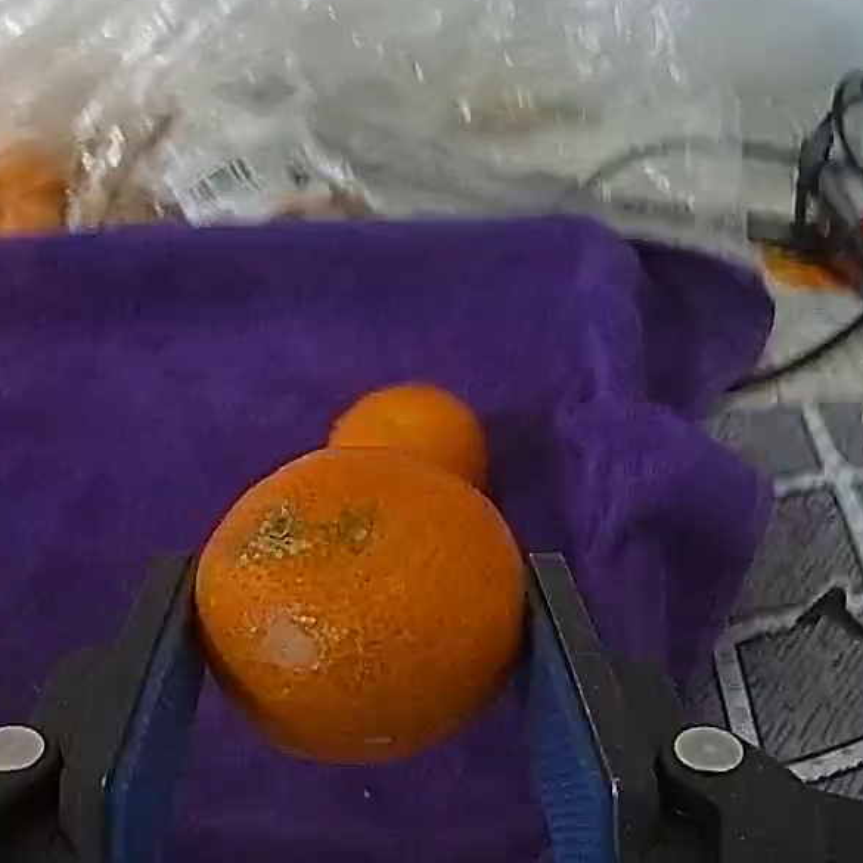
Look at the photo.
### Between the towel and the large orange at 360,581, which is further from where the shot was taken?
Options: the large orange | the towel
the towel

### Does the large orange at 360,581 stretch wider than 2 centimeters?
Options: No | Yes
Yes

